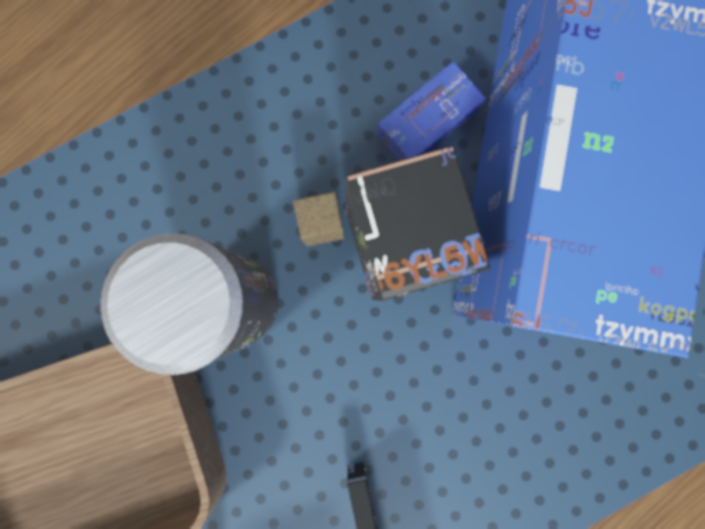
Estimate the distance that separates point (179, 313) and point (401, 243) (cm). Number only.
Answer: 9.1
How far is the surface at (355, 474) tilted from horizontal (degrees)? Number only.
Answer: 89
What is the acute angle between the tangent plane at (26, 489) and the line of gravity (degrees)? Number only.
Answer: 90
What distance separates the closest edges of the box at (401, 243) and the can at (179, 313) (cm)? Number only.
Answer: 5.1
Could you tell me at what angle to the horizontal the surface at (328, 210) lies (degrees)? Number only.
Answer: 1
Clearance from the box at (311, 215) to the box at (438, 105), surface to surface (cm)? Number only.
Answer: 4.6
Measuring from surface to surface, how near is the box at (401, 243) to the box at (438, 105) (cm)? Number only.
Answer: 1.5
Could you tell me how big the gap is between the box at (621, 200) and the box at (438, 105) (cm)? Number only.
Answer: 0.5
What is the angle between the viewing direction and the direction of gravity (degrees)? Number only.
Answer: 3
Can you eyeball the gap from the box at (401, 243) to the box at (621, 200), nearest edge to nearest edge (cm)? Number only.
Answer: 0.7
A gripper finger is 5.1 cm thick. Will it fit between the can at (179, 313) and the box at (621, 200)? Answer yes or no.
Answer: Yes
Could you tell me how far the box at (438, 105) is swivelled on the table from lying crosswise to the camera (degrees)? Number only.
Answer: 40
